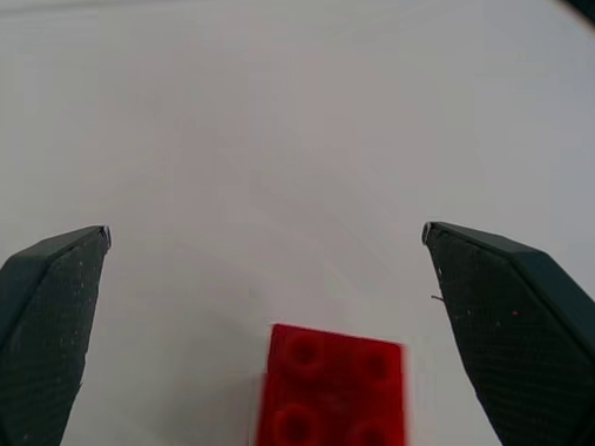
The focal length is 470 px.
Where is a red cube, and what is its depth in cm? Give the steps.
Position in the image: (331, 401)
Edge pixels: (262, 397), (404, 418)
Apparent size = √((404 − 262)² + (418 − 397)²) = 144 px
Real size ≈ 3.1 cm
Depth = focal length × real size ÷ apparent size = 470 × 3.1 ÷ 144 = 10.1 cm
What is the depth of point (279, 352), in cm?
10.8
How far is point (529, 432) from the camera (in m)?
0.068
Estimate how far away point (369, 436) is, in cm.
9.7
